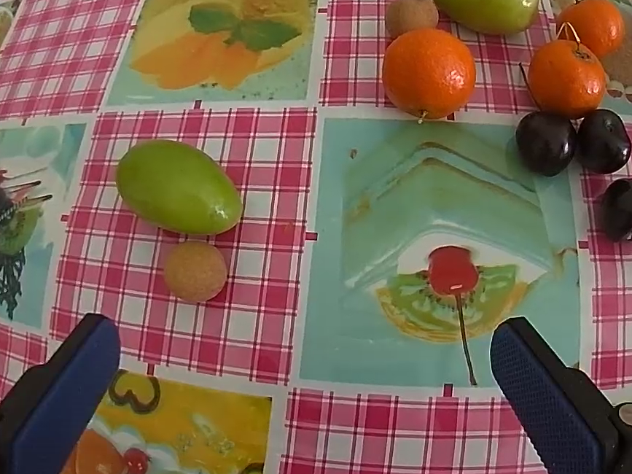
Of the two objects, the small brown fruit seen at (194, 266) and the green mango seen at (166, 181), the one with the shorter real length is the small brown fruit.
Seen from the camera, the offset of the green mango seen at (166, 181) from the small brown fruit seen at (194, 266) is 0.011 meters to the left, 0.033 meters up and 0.002 meters forward.
